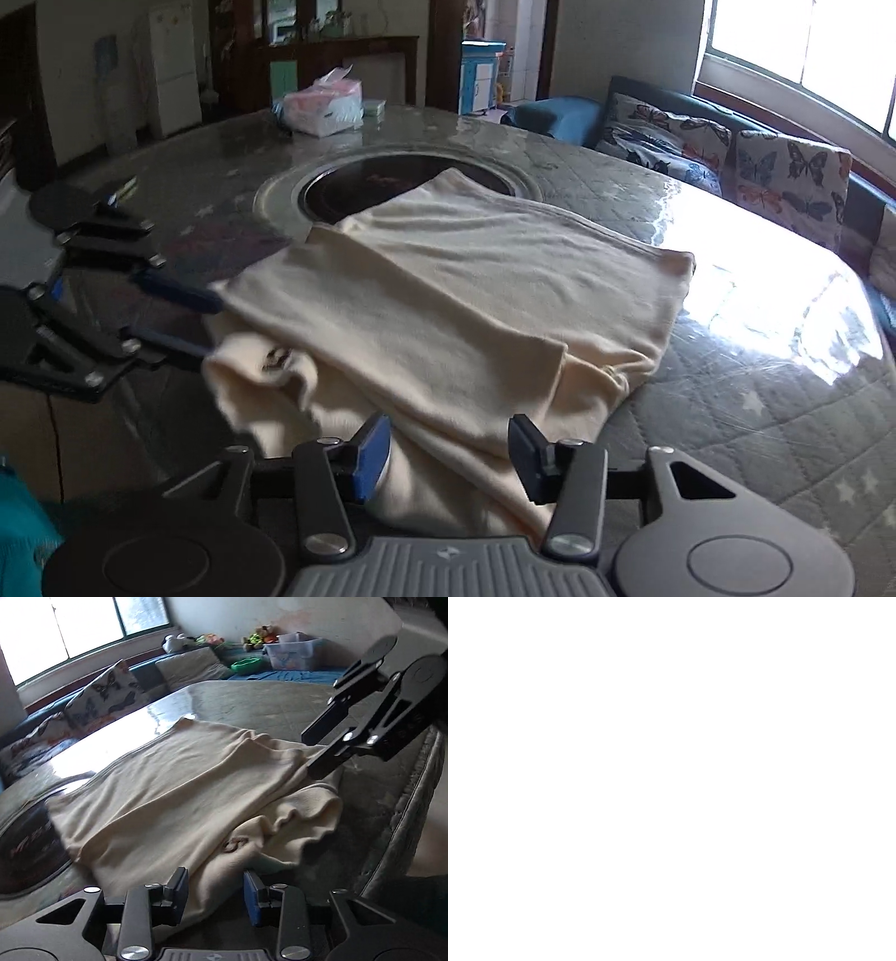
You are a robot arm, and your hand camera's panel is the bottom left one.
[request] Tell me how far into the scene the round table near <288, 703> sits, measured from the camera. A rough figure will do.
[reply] 19 inches
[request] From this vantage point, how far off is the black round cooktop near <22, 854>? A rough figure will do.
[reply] 11 inches
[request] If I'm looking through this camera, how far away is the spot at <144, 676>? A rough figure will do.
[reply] 86 inches
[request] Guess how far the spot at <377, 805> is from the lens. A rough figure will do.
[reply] 9 inches
